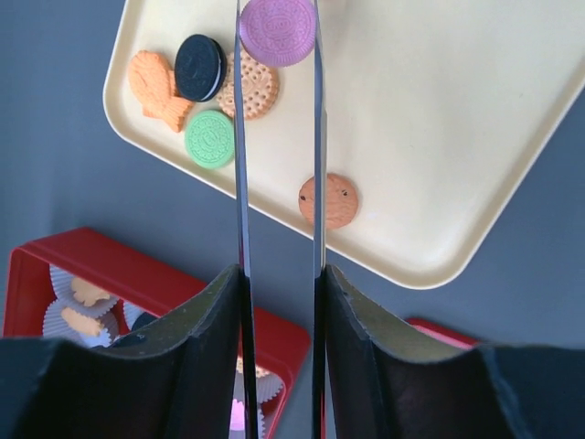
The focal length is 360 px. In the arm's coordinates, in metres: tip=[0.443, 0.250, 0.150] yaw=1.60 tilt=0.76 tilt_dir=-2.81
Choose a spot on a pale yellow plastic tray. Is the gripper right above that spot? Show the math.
Pale yellow plastic tray: pixel (438, 136)
Where the gripper would land: (330, 226)
Gap right in the image ~ 0.071 m
Gap up in the image ~ 0.064 m
Image right, in the arm's axes = (cos(yaw), sin(yaw)) = (cos(1.60), sin(1.60)) = (-0.029, 1.000)
Image up, in the arm's axes = (-sin(yaw), cos(yaw)) = (-1.000, -0.029)
Move = gap right * image right + gap up * image up = 0.071 * (-0.029, 1.000) + 0.064 * (-1.000, -0.029) = (-0.066, 0.069) m
New position = tip + move = (0.443, 0.250) + (-0.066, 0.069) = (0.377, 0.319) m
Length of the move = sqrt((-0.066)**2 + 0.069**2) = 0.095 m
Lined up (within 0.02 m)? 0.095 >= 0.02, so no
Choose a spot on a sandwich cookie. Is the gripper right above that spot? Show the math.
Sandwich cookie: pixel (278, 35)
Where the gripper would land: (330, 226)
Gap right in the image ~ -0.014 m
Gap up in the image ~ 0.105 m
Image right, in the arm's axes = (cos(yaw), sin(yaw)) = (cos(1.60), sin(1.60)) = (-0.029, 1.000)
Image up, in the arm's axes = (-sin(yaw), cos(yaw)) = (-1.000, -0.029)
Move = gap right * image right + gap up * image up = -0.014 * (-0.029, 1.000) + 0.105 * (-1.000, -0.029) = (-0.105, -0.017) m
New position = tip + move = (0.443, 0.250) + (-0.105, -0.017) = (0.338, 0.233) m
Length of the move = sqrt((-0.105)**2 + (-0.017)**2) = 0.106 m
Lined up (within 0.02 m)? 0.106 >= 0.02, so no
